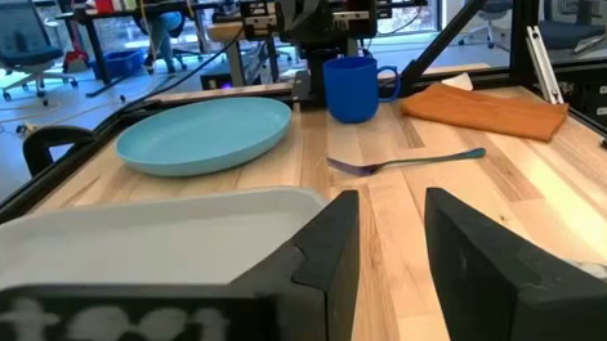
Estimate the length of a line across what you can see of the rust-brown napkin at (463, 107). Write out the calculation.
Actual size ≈ 25.1 cm
Edges: (407, 98), (561, 124)
Size in pixels = √((561 − 407)² + (124 − 98)²) = 156 px
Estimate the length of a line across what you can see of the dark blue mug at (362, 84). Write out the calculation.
Actual size ≈ 10.9 cm
Edges: (362, 57), (362, 121)
Size in pixels = 121 − 57 = 64 px
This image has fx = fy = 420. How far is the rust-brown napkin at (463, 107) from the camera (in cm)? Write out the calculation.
Distance = focal length × actual size ÷ size in pixels = 420 × 25.1 ÷ 156 = 67.6 cm
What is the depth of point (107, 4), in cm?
415.3
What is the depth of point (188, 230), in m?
0.44
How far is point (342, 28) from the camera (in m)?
0.60
